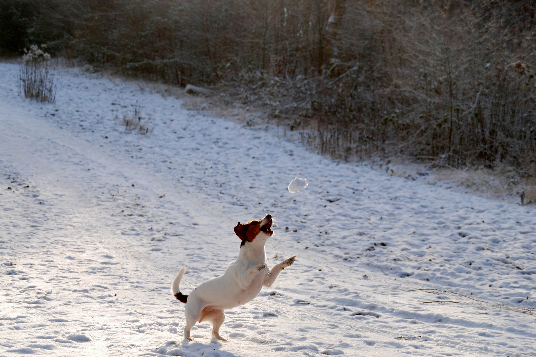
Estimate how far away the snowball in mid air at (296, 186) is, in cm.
533.2
